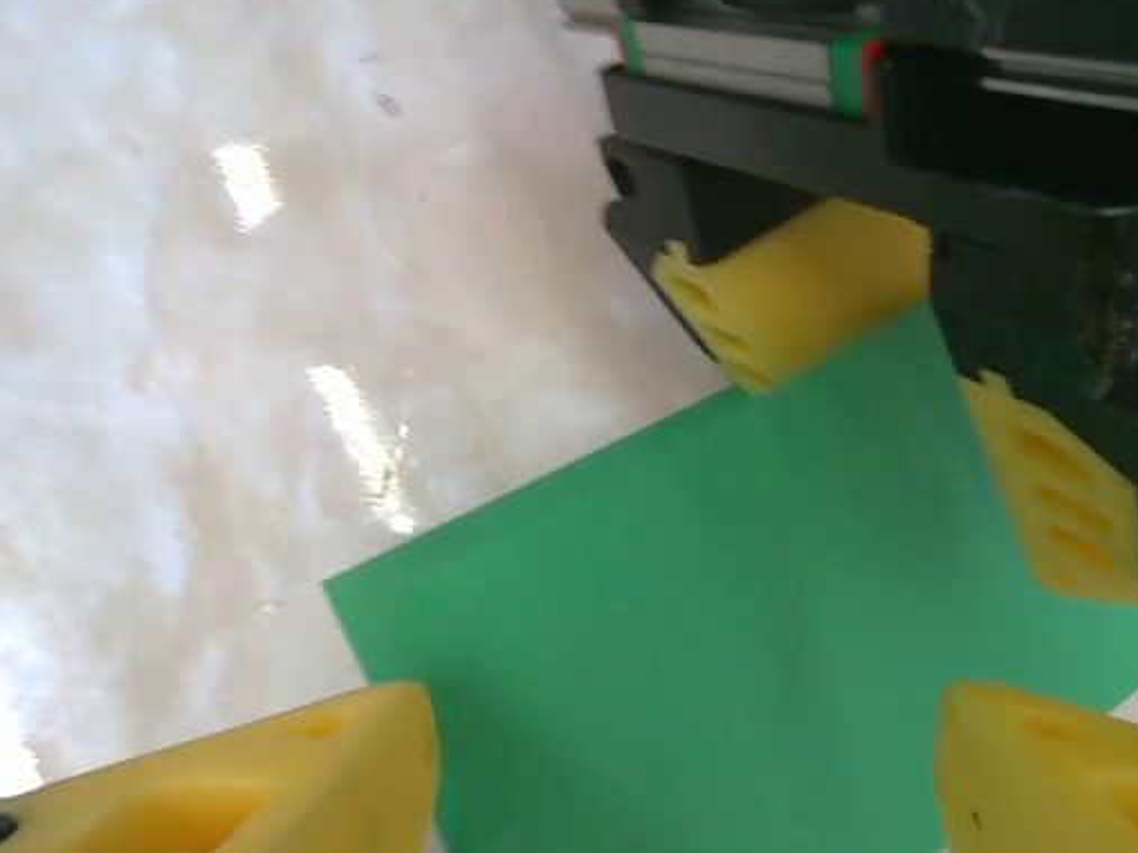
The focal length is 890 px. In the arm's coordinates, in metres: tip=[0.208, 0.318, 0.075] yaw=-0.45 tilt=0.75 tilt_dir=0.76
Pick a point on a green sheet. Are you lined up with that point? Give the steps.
Green sheet: at (685, 649)
Going straight down, the gripper lands at: (591, 688)
Offset right in the picture ≈ 0.016 m
Offset up in the picture ≈ 0.006 m
Picture right, in the arm's axes = (cos(yaw), sin(yaw)) = (cos(-0.45), sin(-0.45)) = (0.900, -0.435)
Picture up, in the arm's axes = (-sin(yaw), cos(yaw)) = (0.435, 0.900)
Move = offset right × picture right + offset up × picture up = 0.016 × (0.900, -0.435) + 0.006 × (0.435, 0.900) = (0.017, -0.002) m
Target = tip + move = (0.208, 0.318) + (0.017, -0.002) = (0.225, 0.316) m
Length of the move = √(0.017² + (-0.002)²) = 0.017 m
Lined up (within 0.02 m)? 0.017 < 0.02, so yes
